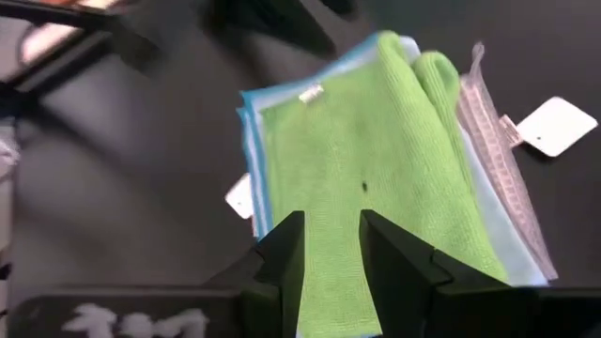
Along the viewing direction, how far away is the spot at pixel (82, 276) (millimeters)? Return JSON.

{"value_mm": 331}

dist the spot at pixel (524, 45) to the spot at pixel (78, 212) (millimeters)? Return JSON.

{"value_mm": 512}

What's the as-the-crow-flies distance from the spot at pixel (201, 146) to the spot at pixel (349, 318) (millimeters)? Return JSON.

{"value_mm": 247}

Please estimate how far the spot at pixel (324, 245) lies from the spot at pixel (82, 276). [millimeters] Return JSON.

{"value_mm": 291}

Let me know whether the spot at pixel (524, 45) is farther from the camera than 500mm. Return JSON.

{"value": false}

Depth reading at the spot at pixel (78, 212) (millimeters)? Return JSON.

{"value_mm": 369}

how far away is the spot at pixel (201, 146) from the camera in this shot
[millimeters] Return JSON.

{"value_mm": 348}

